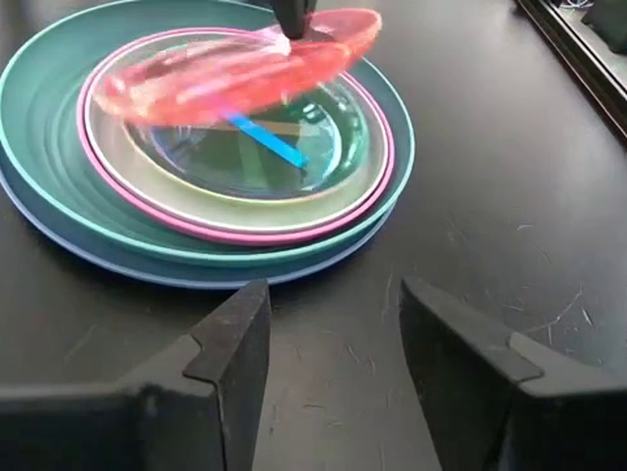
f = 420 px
Would you say point (478,444) or point (625,266) is farther from the camera? -> point (625,266)
Does point (463,242) lie farther from the camera than point (593,118)? -> nope
Guess how far point (344,115) is from the lens. Give it in m. -> 0.276 m
What distance separates point (75,249) from the camera? Give it in m. -> 0.195 m
distance from camera to point (527,263)? Give it in m. -> 0.288 m
What's the length of the vector from point (625,266) to point (75,249)? Give it in m. -> 0.351 m
Estimate the true distance between point (593,118) and point (478,444). Give it in m. -> 0.471 m
